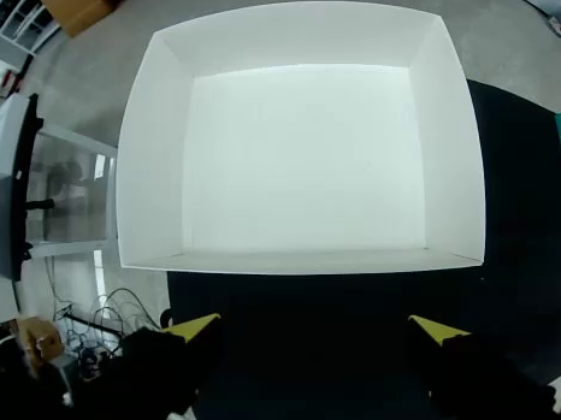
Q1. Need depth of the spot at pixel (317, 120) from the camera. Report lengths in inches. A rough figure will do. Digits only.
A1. 14

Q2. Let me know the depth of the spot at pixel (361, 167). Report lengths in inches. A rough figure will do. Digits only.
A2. 13

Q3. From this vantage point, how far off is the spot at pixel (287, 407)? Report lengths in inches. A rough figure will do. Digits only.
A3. 13

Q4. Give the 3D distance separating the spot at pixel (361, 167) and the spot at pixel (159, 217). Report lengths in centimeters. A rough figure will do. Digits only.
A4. 28

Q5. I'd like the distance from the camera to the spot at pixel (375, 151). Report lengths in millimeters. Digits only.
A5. 338

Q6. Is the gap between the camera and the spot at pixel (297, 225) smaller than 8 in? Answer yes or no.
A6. no

